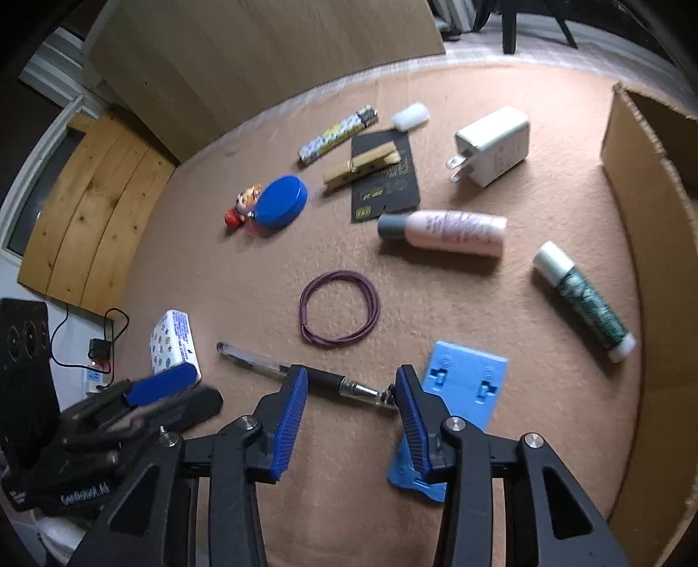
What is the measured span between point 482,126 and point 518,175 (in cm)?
4.1

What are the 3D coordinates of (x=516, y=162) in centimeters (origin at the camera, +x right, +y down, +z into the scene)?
(10.7, -9.1, 13.2)

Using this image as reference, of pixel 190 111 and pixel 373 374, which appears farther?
pixel 190 111

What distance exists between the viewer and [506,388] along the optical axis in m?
0.110

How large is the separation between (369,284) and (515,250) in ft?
0.284

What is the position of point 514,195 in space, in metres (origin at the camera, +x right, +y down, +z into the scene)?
(0.100, -0.065, 0.133)

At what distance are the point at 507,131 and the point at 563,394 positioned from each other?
0.143 metres

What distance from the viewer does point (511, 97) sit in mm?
150

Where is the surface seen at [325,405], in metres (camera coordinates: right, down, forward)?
(-0.014, 0.060, 0.149)

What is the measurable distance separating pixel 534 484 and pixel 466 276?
10.9 cm

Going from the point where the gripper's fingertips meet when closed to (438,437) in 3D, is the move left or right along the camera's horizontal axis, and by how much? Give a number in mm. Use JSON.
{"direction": "right", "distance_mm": 26}

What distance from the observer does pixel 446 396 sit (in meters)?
0.116

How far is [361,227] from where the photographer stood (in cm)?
17.4

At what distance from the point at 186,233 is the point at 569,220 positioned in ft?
1.305

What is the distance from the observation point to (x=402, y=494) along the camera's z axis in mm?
114

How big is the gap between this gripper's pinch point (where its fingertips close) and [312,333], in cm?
4.6

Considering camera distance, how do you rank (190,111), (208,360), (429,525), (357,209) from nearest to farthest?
(429,525) → (357,209) → (208,360) → (190,111)

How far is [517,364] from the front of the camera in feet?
0.362

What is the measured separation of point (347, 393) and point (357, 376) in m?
0.012

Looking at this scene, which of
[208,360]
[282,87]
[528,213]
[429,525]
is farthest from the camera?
[282,87]

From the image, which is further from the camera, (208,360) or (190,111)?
(190,111)

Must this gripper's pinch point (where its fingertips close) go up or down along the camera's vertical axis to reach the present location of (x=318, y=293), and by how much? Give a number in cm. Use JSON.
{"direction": "up", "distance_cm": 4.3}

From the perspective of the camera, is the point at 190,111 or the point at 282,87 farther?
the point at 190,111

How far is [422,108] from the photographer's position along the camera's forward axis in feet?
0.562

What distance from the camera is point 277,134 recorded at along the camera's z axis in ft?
0.900

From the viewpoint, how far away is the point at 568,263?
0.097 m

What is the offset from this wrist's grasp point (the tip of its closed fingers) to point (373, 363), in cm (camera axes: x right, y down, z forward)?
(1.1, -0.4, 1.5)
